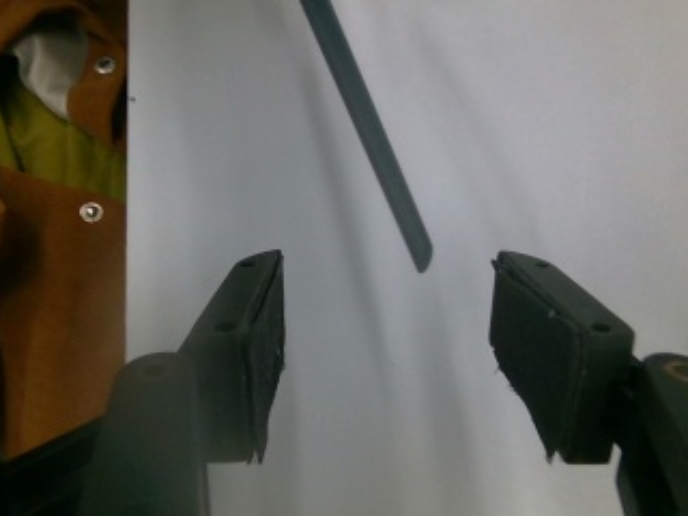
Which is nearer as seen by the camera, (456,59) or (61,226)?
(456,59)

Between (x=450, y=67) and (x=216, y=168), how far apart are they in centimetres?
9.9

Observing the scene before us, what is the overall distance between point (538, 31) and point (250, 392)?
168mm

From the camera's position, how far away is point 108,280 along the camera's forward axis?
0.797 feet

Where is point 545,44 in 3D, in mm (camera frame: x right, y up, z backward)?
(74, 79, -171)

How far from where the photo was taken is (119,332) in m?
0.24

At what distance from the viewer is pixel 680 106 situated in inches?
6.29

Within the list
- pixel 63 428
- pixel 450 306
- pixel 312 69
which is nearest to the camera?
pixel 450 306

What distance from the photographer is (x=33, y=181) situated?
246mm

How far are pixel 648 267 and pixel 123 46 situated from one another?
0.29 m

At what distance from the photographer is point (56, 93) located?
25.4 cm

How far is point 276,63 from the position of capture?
0.19 m

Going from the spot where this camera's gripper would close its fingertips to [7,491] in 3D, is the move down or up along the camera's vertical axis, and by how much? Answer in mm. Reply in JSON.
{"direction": "down", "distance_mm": 21}

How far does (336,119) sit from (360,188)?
3.0 centimetres

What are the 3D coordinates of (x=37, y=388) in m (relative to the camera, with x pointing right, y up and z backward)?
(-0.152, -0.064, -0.230)

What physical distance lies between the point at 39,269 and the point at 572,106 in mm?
253

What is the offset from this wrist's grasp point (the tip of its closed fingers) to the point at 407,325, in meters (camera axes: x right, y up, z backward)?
(0.013, -0.016, -0.053)

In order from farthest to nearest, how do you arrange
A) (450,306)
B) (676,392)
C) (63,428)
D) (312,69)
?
(63,428) > (312,69) > (450,306) > (676,392)

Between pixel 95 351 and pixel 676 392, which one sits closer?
pixel 676 392

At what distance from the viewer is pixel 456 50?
177 millimetres

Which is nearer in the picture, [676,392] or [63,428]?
[676,392]

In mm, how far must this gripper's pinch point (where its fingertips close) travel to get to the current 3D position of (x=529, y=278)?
35

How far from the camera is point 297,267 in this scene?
17.5 centimetres

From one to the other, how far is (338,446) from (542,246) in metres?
0.10

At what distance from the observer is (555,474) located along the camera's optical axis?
15.0 centimetres

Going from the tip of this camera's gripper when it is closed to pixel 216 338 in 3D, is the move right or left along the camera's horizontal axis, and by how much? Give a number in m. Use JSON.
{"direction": "left", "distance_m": 0.029}

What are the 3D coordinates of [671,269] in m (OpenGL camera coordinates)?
(0.109, -0.004, -0.153)
